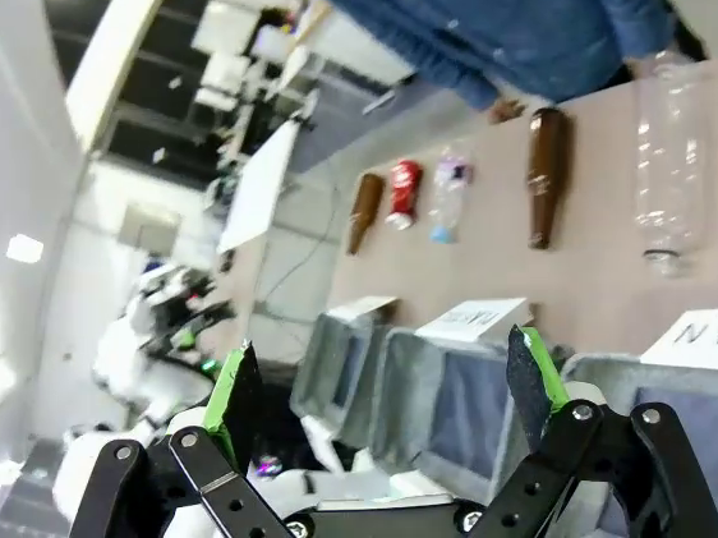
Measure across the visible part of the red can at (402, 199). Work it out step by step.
Actual span ≈ 12.6 cm
Edge pixels: (398, 227), (409, 159)
Span in pixels = sqrt((409 - 398)^2 + (227 - 159)^2) = 69 px
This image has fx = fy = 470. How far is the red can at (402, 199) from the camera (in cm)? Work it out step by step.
Depth = focal length * actual span / span in pixels = 470 * 12.6 / 69 = 85.8 cm
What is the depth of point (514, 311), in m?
0.508
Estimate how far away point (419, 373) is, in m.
0.661
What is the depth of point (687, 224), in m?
0.371
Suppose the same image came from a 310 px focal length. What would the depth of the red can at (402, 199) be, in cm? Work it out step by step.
Depth = focal length * actual span / span in pixels = 310 * 12.6 / 69 = 56.6 cm
